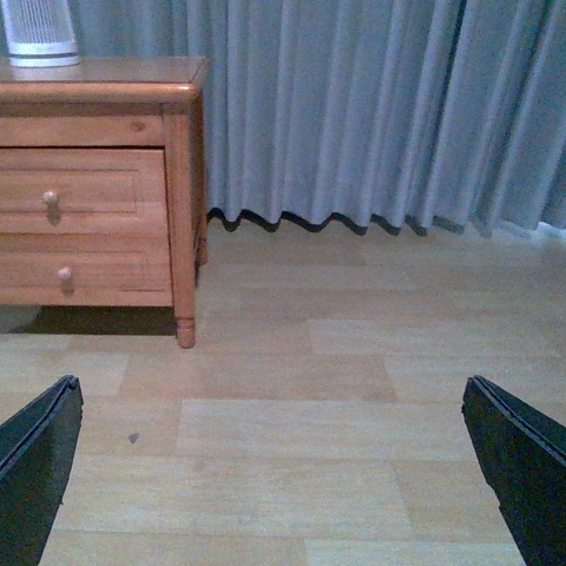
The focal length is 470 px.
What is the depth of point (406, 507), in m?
0.652
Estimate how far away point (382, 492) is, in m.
0.676
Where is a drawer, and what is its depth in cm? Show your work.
Pixel: (33, 191)
Opposite edges: (46, 233), (47, 150)
Span in the image = √((47 − 46)² + (233 − 150)²) = 83 px
Real span ≈ 14.0 cm
Depth = focal length × real span ÷ span in the image = 470 × 14.0 ÷ 83 = 79.3 cm
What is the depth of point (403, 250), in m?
1.340
